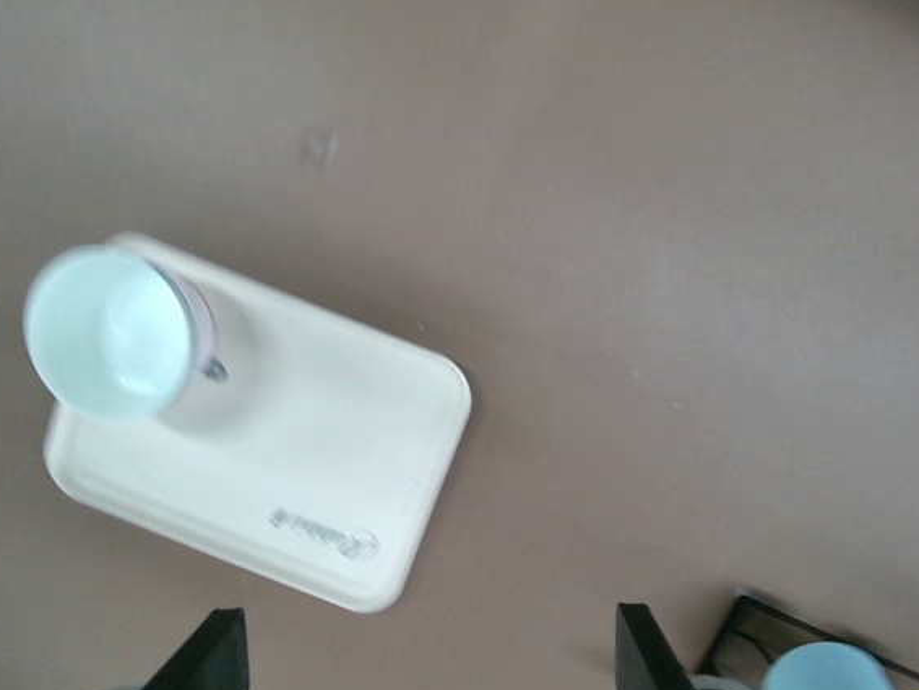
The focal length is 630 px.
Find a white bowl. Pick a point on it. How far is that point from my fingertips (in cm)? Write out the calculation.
Where the fingertips would meet: pixel (434, 618), depth ≈ 16.4 cm
White bowl: pixel (114, 333), depth ≈ 48.0 cm
Ahead = object depth - fingertip depth = 48.0 - 16.4 = 31.6 cm
Right of the fingertips ≈ -26.6 cm
Down from the fingertips ≈ -9.8 cm
Straight-line distance = √(ahead² + right² + down²) = √(31.6² + (-26.6)² + (-9.8)²) = 42.5 cm
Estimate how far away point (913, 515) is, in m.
0.472
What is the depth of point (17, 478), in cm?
52.5
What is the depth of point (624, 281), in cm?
46.1
